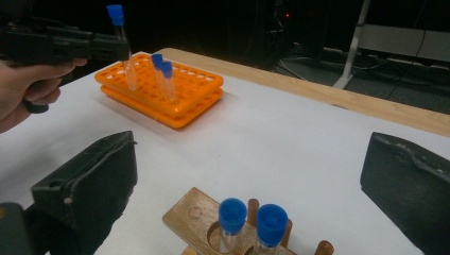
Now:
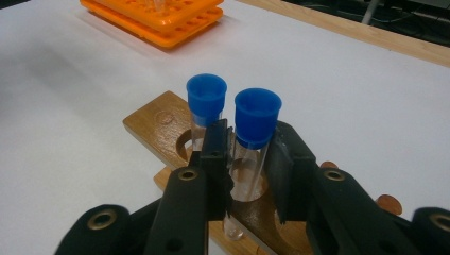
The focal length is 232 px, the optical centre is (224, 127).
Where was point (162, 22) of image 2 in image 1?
[175, 109]
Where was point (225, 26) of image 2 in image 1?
[226, 102]
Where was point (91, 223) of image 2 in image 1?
on the gripper
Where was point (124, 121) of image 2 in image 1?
[163, 218]
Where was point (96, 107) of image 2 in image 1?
hidden
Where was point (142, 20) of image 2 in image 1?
[157, 107]
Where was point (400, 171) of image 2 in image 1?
[391, 232]
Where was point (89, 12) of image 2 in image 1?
[108, 96]
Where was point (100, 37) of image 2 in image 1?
[119, 120]
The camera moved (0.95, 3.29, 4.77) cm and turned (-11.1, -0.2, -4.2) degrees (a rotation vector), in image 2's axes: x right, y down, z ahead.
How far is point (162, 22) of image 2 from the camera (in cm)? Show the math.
Same point in image 1: (175, 109)
Lens distortion: small
With the camera's turn undone = (175, 109) rotated by (11.1, 0.2, 4.2) degrees = (177, 59)
Shift in y = 59 - 22 = 37 px
Pixels from centre = 59 - 127 = -68 px
Depth = (focal length · move down - pixels from centre · move ahead) / shift = (232 · 3.29 - (-68) · 4.77) / 37 = (763.28 - (-324.36)) / 37 = 1087.64 / 37 = 29.4 cm
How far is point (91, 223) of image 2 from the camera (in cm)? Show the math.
Same point in image 1: it moves with the camera, so can't triangulate
Estimated depth ≈ 5.6 cm
